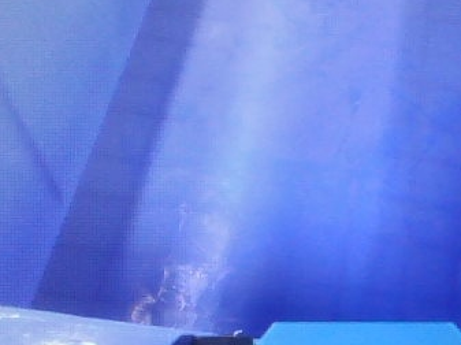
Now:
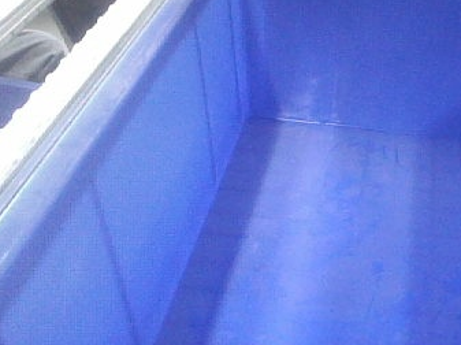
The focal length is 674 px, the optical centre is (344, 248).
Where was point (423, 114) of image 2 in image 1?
out of view
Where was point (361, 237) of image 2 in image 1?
[337, 52]
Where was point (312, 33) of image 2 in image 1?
out of view
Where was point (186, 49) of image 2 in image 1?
out of view
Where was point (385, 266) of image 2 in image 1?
[363, 92]
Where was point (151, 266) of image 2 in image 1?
[63, 89]
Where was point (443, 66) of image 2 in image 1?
out of view
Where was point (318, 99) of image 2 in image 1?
out of view
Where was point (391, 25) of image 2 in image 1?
out of view
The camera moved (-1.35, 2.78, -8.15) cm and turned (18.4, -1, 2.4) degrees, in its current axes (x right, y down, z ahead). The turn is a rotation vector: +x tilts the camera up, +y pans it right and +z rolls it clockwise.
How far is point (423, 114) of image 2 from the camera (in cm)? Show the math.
Same point in image 1: out of view, so can't triangulate
Estimated depth ≈ 65.3 cm
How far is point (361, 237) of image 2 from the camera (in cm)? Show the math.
Same point in image 1: (337, 52)
Lens distortion: small
Without the rotation = (337, 52) rotated by (-18.4, 1, -2.4) degrees = (345, 274)
Parallax in y = 274 - 237 = 37 px
Pixels from centre = 274 - 248 = 26 px
Depth = (focal length × move down - pixels from centre × move ahead) / parallax = (674 × 2.78 - 26 × (-8.15)) / 37 = (1873.72 - (-211.9)) / 37 = 2085.62 / 37 = 56.4 cm
